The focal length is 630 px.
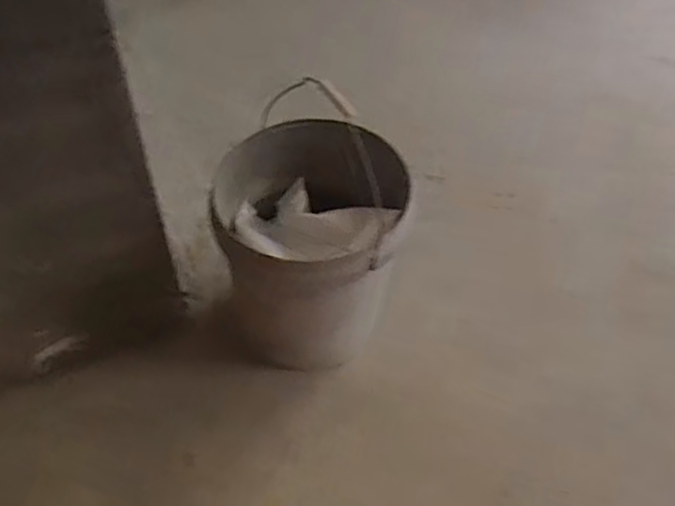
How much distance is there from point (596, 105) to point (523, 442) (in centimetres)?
101.3

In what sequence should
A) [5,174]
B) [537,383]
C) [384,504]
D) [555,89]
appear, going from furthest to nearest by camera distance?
1. [555,89]
2. [537,383]
3. [384,504]
4. [5,174]

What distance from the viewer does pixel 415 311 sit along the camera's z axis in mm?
1230

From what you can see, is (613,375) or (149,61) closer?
(613,375)

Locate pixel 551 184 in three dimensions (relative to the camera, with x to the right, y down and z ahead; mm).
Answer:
(512, -166, 1528)

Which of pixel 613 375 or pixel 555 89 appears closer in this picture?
pixel 613 375

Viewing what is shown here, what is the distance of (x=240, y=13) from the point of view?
1806 millimetres

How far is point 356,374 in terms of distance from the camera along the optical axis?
1.159 metres

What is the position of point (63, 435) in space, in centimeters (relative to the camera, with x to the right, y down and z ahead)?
(-46.0, 30.6, 104.7)

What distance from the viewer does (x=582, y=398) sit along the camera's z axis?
3.865 ft

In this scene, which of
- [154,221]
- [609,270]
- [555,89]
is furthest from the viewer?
[555,89]

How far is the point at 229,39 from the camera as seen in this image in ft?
6.032

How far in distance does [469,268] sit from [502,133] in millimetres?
492

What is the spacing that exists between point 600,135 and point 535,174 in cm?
26.8

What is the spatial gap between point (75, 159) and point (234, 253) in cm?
25.1

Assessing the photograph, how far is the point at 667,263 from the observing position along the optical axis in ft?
4.420

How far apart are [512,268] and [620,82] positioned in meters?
0.832

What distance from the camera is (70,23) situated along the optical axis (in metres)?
0.662

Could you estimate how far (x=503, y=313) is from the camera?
126.0cm

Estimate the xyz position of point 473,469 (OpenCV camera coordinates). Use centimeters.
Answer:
(23.1, 37.0, 110.2)

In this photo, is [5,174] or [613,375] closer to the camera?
[5,174]

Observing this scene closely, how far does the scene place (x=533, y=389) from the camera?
1.189 m

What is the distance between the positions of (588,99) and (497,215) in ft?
1.867
